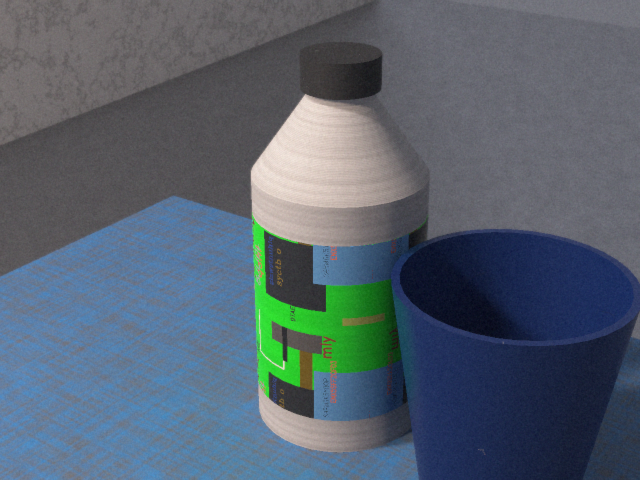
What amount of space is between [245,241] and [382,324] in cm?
20.7

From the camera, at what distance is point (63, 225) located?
2.774m

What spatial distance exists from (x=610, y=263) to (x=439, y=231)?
2.374m

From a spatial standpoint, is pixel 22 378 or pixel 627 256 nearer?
pixel 22 378

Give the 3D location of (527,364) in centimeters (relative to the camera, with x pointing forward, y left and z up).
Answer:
(31.9, -6.5, -3.9)

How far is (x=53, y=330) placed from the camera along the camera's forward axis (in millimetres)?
490

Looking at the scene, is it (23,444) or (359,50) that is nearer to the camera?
(359,50)

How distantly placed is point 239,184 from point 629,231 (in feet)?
3.648

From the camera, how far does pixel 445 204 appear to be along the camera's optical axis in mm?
2891

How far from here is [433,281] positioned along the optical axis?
384mm

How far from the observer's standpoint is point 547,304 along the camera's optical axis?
39.0 cm

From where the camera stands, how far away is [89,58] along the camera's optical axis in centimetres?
359.1

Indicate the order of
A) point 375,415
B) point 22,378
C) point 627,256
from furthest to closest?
point 627,256 → point 22,378 → point 375,415

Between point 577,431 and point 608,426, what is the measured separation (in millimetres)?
85

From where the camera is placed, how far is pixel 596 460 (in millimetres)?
399

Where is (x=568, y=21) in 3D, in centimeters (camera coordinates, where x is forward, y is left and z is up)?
(480.7, -116.5, 102.4)

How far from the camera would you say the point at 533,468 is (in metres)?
0.345
